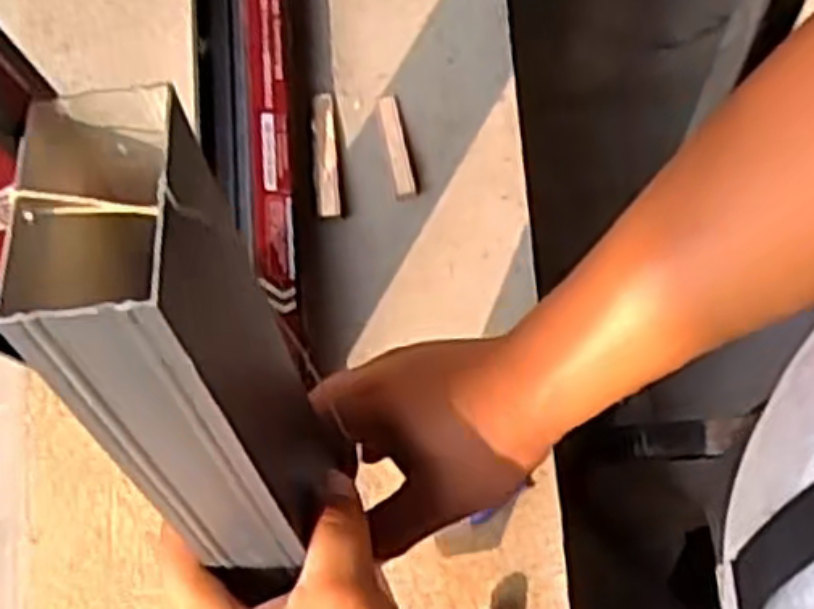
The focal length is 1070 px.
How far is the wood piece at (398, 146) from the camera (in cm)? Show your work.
Edges: (383, 95), (411, 199)
Physical size ~ 9.6 cm
Size in the image = sqrt((411 - 383)**2 + (199 - 95)**2) = 108 px
Depth = focal length * physical size / size in the image = 1070 * 9.6 / 108 = 95.1 cm
